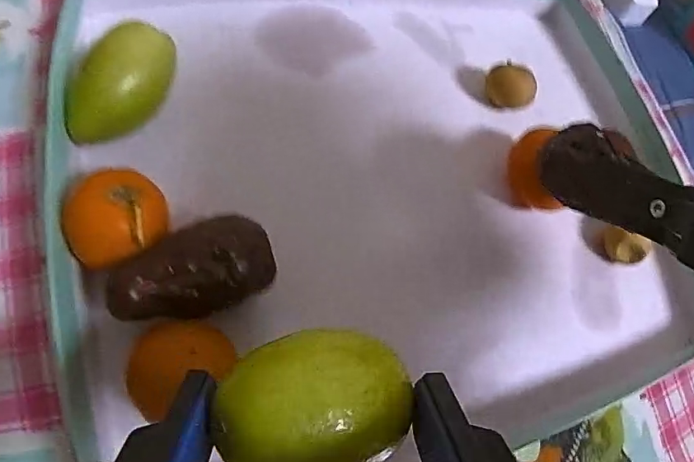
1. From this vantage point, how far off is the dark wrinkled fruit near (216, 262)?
0.149 metres
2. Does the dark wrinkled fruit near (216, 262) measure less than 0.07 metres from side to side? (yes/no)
yes
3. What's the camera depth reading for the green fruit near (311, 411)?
0.097 metres
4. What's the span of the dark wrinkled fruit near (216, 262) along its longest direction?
0.053 metres
